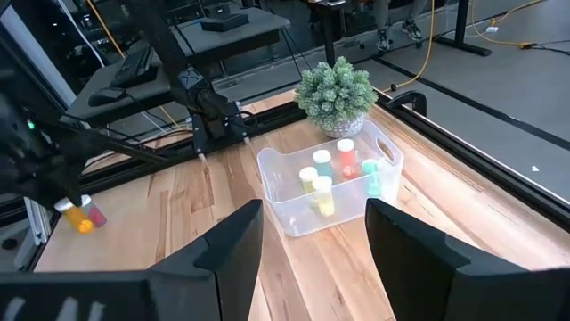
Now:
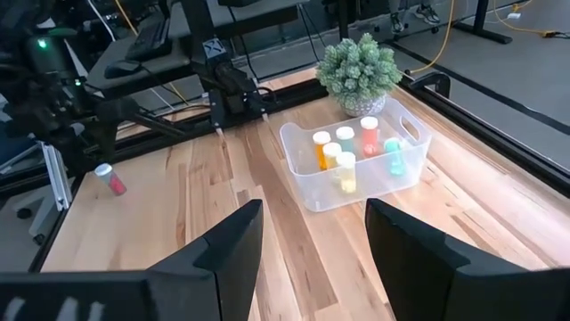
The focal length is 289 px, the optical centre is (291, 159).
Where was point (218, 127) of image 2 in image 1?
[200, 153]
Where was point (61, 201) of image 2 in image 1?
[39, 235]
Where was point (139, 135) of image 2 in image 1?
[120, 164]
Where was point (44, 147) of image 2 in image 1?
hidden
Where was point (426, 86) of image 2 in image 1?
[403, 105]
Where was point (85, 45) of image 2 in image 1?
[75, 69]
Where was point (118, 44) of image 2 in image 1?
[104, 70]
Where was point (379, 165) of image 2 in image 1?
[357, 187]
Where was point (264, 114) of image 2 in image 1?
[246, 138]
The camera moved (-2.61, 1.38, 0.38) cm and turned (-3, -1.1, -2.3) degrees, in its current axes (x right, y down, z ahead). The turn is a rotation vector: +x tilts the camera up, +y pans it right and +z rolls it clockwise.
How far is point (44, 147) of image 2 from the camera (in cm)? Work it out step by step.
In image 1: hidden, so can't triangulate
Estimated depth ≈ 54.9 cm
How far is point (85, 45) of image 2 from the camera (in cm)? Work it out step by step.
In image 1: (75, 69)
Lens distortion: small
With the camera's turn undone = (75, 69) rotated by (3, 1.1, 2.3) degrees = (84, 45)
Disparity in x = 84 − 85 = -1 px, too small to triangulate
Estimated depth ≈ 292.4 cm
